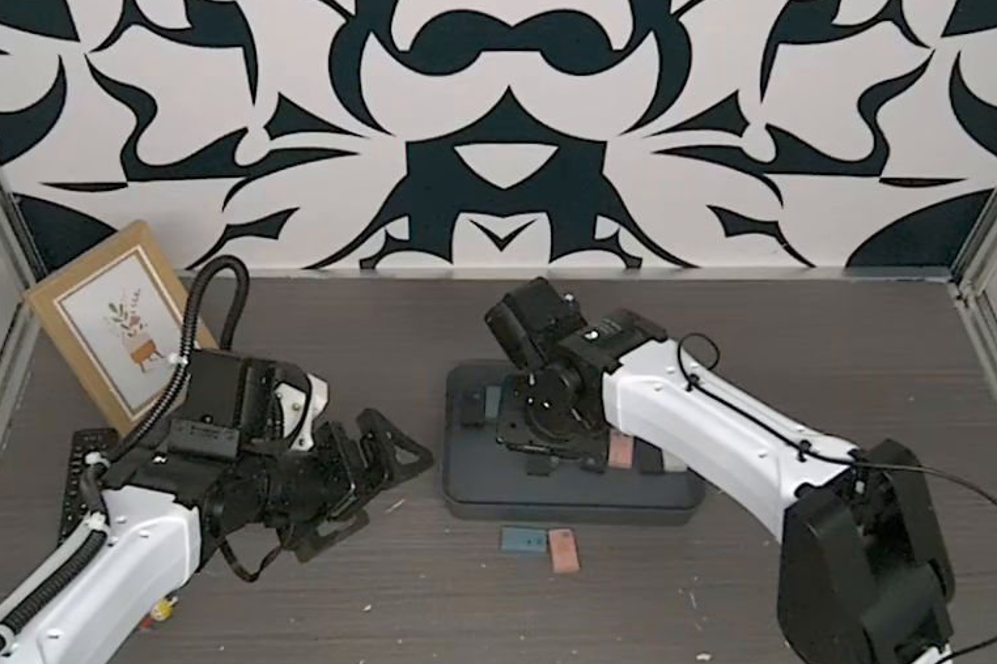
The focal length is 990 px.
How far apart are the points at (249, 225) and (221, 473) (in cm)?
61.8
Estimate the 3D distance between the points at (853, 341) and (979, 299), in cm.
20.6
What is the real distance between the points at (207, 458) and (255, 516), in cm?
6.9
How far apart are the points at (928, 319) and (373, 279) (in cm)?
69.4
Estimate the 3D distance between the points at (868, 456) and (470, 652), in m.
0.46
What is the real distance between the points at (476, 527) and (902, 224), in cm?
65.5
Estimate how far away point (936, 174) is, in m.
1.17
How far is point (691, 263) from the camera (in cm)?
127.8
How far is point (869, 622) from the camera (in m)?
0.58
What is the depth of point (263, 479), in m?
0.73
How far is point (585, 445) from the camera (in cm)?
89.7
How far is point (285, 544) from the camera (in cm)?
79.9
